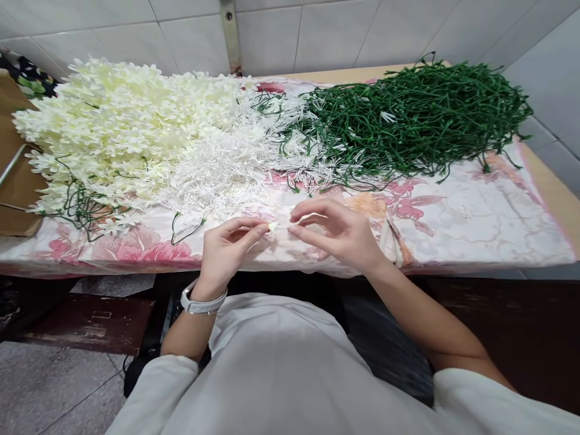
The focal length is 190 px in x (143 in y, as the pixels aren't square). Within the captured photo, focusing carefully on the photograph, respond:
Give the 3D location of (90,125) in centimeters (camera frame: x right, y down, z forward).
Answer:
(-30.3, -18.7, 23.1)

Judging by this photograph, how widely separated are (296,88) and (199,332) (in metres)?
0.637

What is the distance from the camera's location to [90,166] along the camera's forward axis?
0.249 metres

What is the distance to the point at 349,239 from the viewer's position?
0.684 ft

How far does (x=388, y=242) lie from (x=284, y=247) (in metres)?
0.141

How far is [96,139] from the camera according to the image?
236 mm

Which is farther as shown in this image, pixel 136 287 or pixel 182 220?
pixel 136 287

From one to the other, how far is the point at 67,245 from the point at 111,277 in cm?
103.3

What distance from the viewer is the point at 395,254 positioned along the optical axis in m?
0.291

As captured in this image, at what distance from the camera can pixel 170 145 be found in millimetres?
298

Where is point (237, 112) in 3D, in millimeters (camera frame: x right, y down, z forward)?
(-99, -260, 343)

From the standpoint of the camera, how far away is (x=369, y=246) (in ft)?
0.726

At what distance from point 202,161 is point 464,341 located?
0.451m

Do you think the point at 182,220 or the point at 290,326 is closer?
the point at 182,220

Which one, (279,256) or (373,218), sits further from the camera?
(373,218)

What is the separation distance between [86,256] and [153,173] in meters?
0.204

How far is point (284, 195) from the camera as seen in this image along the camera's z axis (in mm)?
312

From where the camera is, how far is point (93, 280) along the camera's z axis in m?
0.883

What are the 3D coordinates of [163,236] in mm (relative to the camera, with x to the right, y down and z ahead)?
(-196, 40, 261)

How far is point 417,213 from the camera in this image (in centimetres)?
32.6

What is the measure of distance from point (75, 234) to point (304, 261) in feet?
1.224
